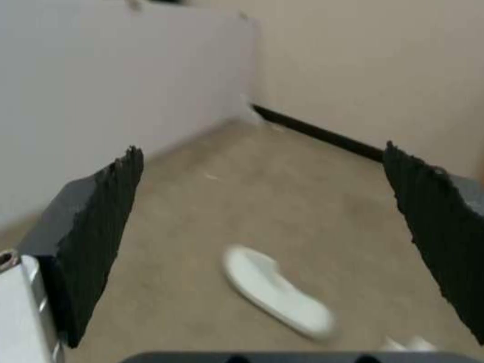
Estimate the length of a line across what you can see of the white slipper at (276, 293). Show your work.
Real size ≈ 8.6 cm
Edges: (263, 310), (287, 280)
Size in pixels = sqrt((287 - 263)^2 + (310 - 280)^2) = 38 px
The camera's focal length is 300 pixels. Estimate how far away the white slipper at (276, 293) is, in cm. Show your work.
Distance = focal length * real size / size in pixels = 300 * 8.6 / 38 = 67.9 cm
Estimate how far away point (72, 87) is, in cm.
73.6
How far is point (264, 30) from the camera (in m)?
1.560
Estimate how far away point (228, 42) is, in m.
1.343
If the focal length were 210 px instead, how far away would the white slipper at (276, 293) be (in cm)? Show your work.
Distance = focal length * real size / size in pixels = 210 * 8.6 / 38 = 47.5 cm
